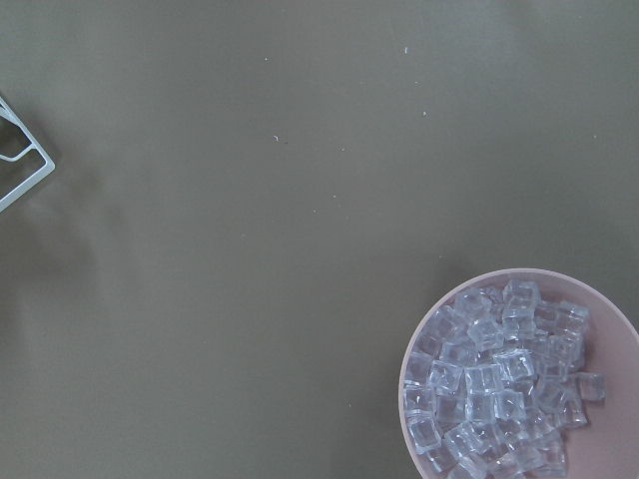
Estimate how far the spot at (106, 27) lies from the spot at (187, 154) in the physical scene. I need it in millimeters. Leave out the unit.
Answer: 165
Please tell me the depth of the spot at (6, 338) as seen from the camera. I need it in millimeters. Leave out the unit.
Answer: 447
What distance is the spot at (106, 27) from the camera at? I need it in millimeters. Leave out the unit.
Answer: 487
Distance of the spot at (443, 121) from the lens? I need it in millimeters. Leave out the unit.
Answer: 477
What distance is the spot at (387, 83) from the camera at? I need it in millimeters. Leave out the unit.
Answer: 481
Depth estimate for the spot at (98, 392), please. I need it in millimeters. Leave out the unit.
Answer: 441
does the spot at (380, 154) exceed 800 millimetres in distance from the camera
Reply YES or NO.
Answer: NO
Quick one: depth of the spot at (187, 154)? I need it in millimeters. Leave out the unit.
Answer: 471
